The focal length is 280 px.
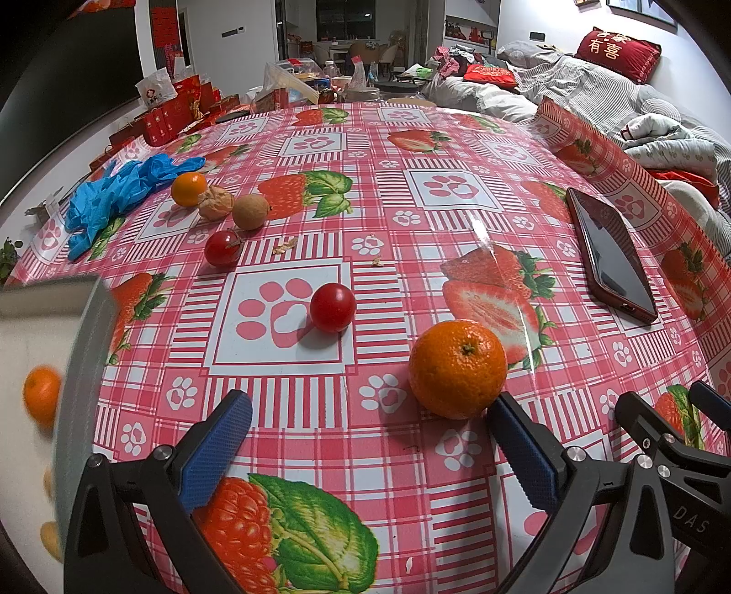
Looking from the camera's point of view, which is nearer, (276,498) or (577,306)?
(276,498)

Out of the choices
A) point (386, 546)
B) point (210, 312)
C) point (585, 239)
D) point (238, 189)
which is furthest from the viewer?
point (238, 189)

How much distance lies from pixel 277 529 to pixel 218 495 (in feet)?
0.10

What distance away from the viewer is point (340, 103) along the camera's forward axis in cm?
38.8

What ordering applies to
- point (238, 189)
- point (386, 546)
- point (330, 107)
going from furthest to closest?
1. point (330, 107)
2. point (238, 189)
3. point (386, 546)

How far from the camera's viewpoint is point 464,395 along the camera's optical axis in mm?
92

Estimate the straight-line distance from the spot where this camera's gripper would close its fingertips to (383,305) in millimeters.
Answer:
43

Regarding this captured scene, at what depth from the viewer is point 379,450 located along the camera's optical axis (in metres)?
0.10

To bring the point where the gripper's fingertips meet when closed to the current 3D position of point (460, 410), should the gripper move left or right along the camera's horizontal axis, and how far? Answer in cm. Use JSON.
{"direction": "right", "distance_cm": 3.4}

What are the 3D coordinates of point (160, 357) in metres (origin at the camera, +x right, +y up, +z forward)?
(-0.118, -0.025, 0.126)

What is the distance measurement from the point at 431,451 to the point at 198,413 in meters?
0.11

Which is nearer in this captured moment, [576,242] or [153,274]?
[153,274]

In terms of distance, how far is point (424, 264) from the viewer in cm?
16.6

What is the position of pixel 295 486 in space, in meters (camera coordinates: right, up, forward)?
(-0.029, -0.069, 0.094)

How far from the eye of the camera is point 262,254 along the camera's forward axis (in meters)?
0.17

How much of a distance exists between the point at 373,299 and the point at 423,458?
8.4 centimetres

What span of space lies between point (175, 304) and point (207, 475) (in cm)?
12.0

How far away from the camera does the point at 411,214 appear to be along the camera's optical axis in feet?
0.64

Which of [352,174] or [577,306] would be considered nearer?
[577,306]

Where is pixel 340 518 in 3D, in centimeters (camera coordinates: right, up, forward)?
(-1.1, -7.9, 8.7)

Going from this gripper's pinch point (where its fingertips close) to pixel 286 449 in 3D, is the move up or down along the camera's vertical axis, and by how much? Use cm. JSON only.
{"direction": "down", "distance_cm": 2.2}

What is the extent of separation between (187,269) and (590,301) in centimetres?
28.2

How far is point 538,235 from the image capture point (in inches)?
7.44

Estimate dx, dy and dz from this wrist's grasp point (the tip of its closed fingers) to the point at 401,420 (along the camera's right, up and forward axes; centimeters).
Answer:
(1.4, -1.1, -1.8)

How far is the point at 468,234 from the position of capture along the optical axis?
0.18 metres

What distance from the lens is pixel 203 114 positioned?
5.638 feet

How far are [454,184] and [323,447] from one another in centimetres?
22.9
